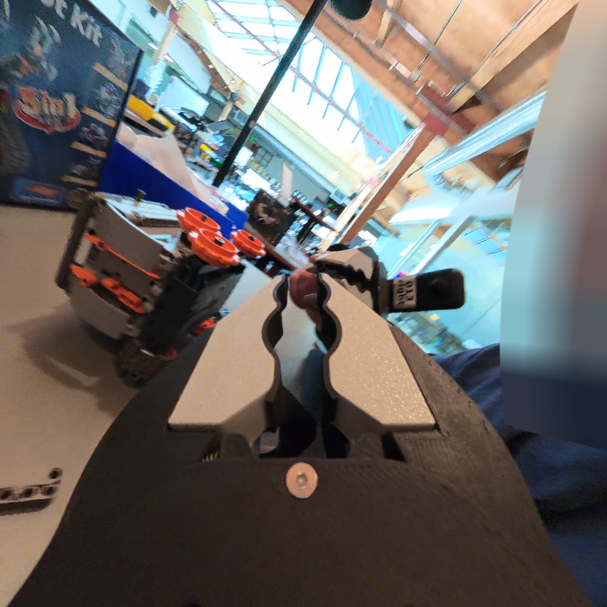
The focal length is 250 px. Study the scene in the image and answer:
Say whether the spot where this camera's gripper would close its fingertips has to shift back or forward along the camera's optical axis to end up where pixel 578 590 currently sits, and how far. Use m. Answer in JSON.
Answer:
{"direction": "back", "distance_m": 0.111}

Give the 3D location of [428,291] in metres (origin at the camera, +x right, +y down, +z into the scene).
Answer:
(0.142, -0.014, 0.288)

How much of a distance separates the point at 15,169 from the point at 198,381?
15.07 inches

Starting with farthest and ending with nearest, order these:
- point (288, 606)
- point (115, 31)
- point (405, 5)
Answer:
1. point (405, 5)
2. point (115, 31)
3. point (288, 606)

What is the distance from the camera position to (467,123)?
3420 millimetres

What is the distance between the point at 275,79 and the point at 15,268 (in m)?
1.54

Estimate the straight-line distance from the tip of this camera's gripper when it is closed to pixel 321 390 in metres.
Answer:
0.24

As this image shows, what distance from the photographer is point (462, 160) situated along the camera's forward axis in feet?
10.18

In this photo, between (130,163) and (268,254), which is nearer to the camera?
(130,163)

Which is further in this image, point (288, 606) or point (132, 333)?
point (132, 333)

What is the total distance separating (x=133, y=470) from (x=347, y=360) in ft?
0.20

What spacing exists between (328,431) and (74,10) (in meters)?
0.50

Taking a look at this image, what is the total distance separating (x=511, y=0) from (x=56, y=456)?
157.19 inches

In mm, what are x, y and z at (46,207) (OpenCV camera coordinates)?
(-331, -124, 328)

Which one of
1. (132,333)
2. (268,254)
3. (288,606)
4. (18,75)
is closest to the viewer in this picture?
(288,606)

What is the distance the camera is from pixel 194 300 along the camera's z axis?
0.614 ft

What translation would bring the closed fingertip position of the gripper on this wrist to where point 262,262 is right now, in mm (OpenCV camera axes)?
(-282, -267, 1618)

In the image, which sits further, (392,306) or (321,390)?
(321,390)

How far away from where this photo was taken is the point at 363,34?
3288 millimetres

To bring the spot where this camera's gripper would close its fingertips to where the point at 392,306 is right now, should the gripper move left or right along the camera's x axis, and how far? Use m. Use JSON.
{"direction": "right", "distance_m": 0.113}

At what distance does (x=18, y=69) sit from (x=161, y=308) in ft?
0.89

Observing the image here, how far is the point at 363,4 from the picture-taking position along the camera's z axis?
121.3 cm

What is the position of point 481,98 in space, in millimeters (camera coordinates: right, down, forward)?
(2028, -2333, 2894)

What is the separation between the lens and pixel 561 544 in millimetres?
204

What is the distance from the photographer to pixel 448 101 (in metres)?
3.36

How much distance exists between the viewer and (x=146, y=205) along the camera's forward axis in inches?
8.84

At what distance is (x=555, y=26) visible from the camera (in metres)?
2.17
